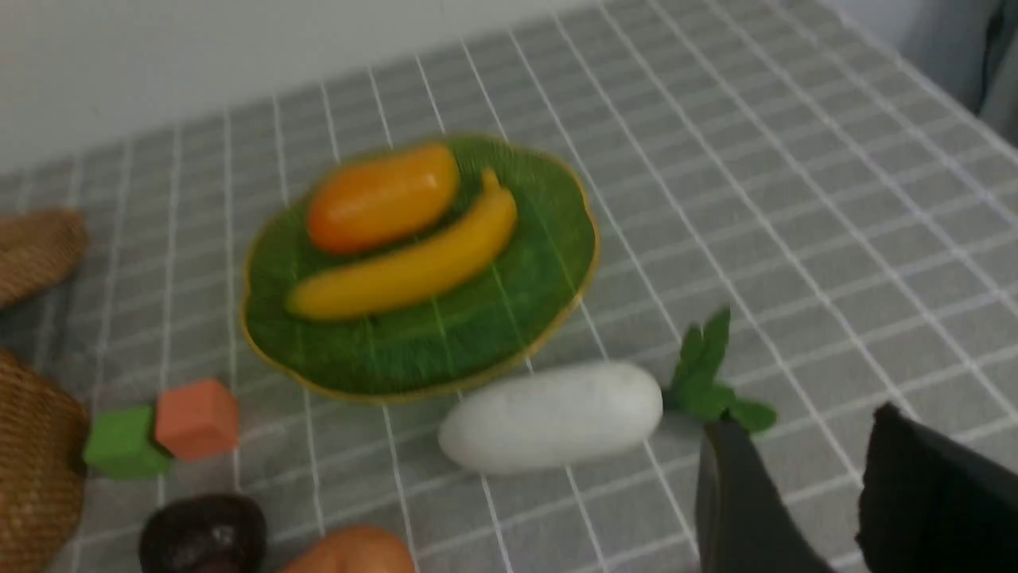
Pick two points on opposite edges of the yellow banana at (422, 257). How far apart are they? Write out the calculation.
True size ~ 15.9 cm
Edge pixels: (320, 320), (514, 201)
Size in the image = sqrt((514 - 320)**2 + (320 - 201)**2) = 228 px
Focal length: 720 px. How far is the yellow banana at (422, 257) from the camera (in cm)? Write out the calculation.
Distance from the camera = focal length * true size / size in the image = 720 * 15.9 / 228 = 50.2 cm
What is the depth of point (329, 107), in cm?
67.0
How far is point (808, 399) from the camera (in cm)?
41.7
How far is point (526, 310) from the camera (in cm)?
48.5
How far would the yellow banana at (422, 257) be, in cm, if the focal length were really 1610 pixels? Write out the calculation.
Distance from the camera = focal length * true size / size in the image = 1610 * 15.9 / 228 = 112.3 cm
